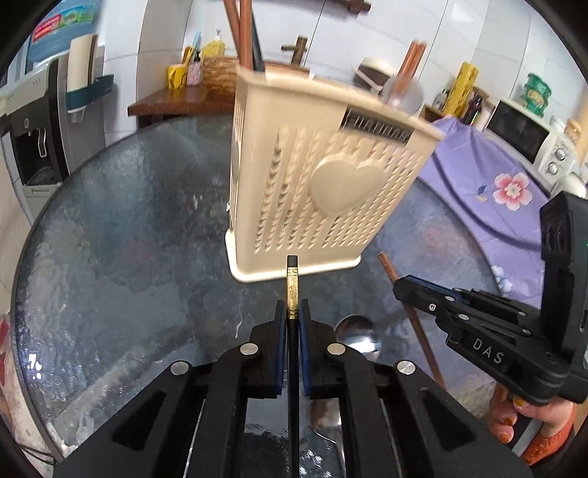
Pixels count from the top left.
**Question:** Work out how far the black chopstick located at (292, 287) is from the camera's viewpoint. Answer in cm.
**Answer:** I'd estimate 12.2 cm.

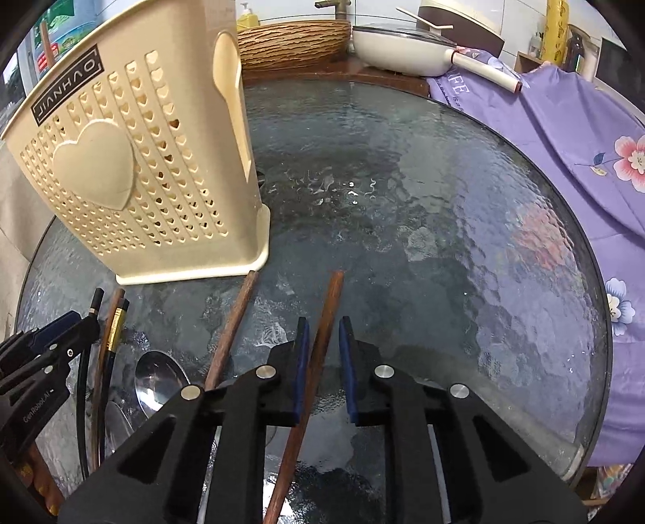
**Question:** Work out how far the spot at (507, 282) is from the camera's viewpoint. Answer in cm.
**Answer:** I'd estimate 14.7 cm.

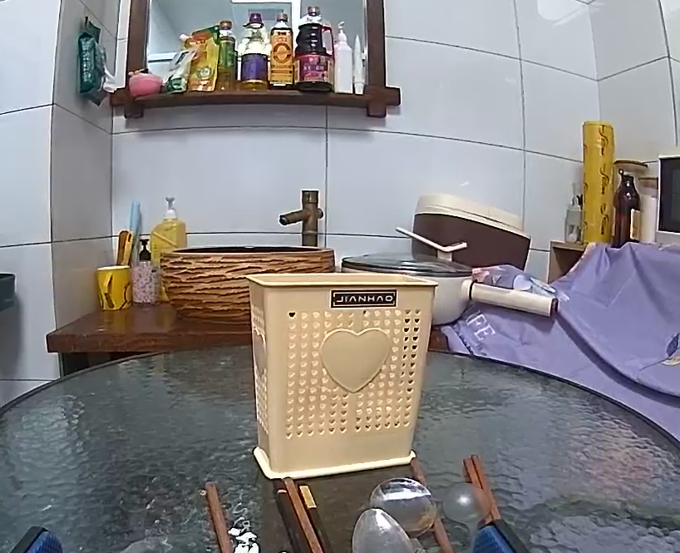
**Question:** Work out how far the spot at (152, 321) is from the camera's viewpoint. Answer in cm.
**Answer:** I'd estimate 104.5 cm.

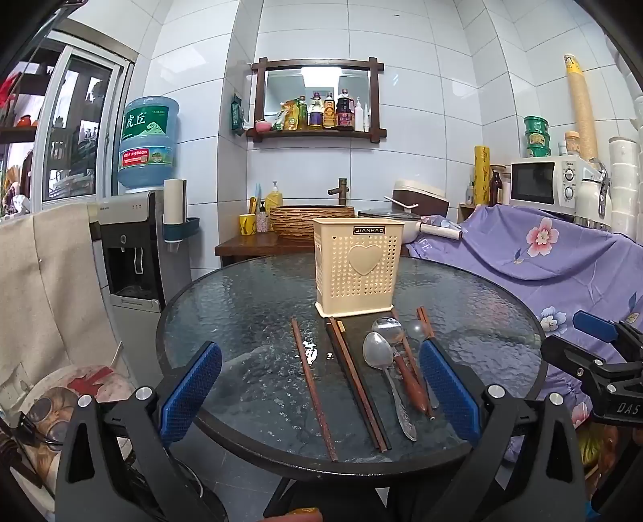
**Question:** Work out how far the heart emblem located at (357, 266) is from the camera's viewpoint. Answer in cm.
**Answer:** I'd estimate 38.5 cm.

